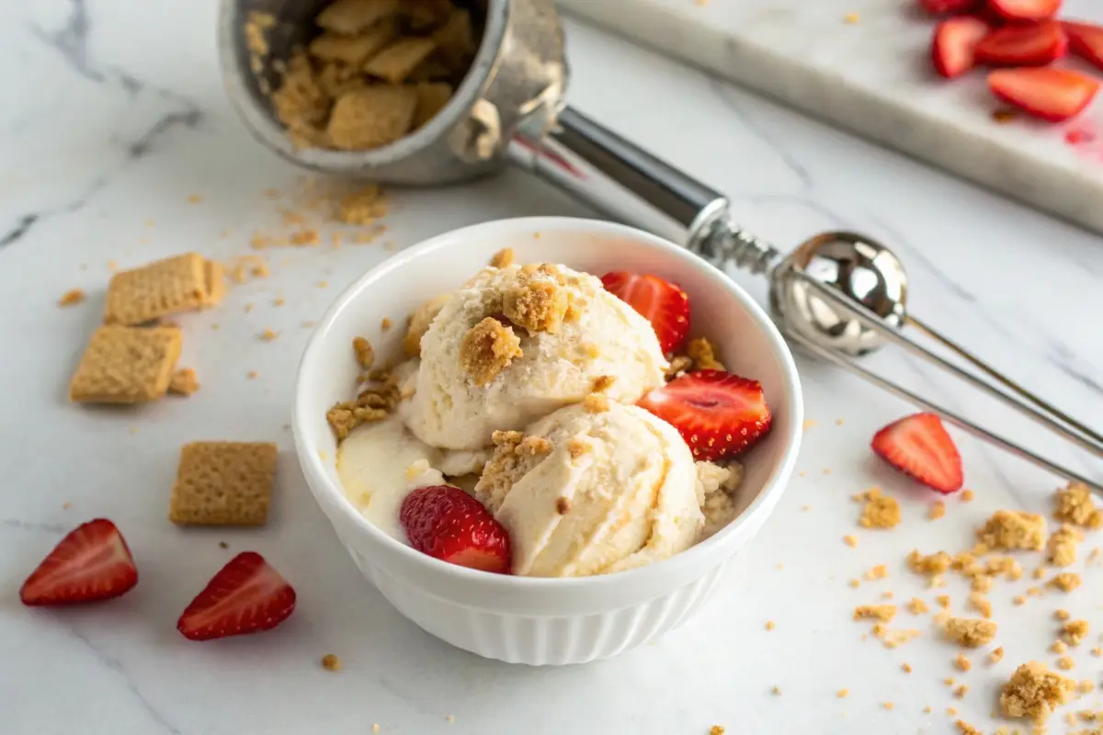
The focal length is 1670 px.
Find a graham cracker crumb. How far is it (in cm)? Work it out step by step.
Location: (1035, 692)
Edges: (999, 702), (1074, 683)
Apparent span = √((1074 - 999)² + (702 - 683)²) = 77 px
Actual span ≈ 1.9 cm
Depth = focal length × actual span / apparent span = 1670 × 1.9 / 77 = 41.2 cm
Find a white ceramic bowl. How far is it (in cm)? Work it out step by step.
Location: (540, 601)
Edges: (302, 358), (756, 530)
Apparent span = √((756 - 302)² + (530 - 358)²) = 485 px
Actual span ≈ 11.4 cm
Depth = focal length × actual span / apparent span = 1670 × 11.4 / 485 = 39.3 cm
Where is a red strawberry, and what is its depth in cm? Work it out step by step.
Location: (712, 411)
Edges: (640, 399), (768, 424)
Apparent span = √((768 - 640)² + (424 - 399)²) = 130 px
Actual span ≈ 3.1 cm
Depth = focal length × actual span / apparent span = 1670 × 3.1 / 130 = 39.8 cm
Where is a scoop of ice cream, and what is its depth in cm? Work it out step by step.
Location: (525, 353)
Edges: (406, 405), (644, 320)
Apparent span = √((644 - 406)² + (405 - 320)²) = 253 px
Actual span ≈ 6.0 cm
Depth = focal length × actual span / apparent span = 1670 × 6.0 / 253 = 39.6 cm
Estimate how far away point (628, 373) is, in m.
0.400
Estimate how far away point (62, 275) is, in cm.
51.8
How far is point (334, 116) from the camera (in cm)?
52.9
